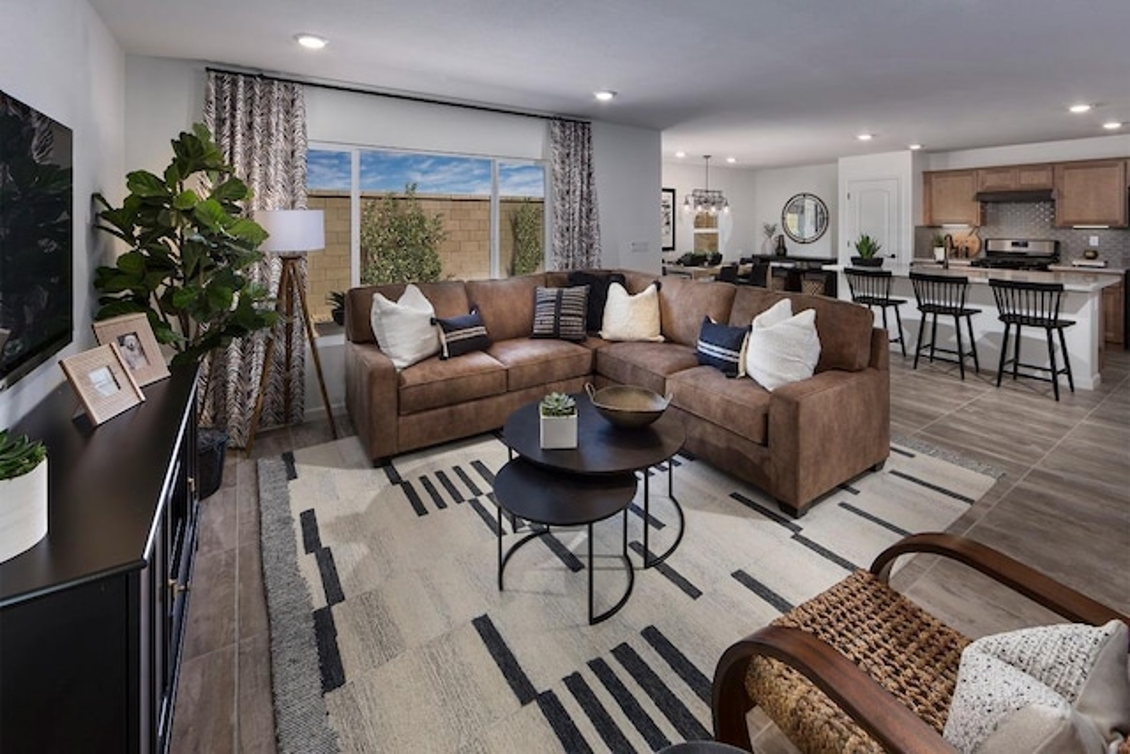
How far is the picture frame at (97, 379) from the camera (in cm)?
200.8
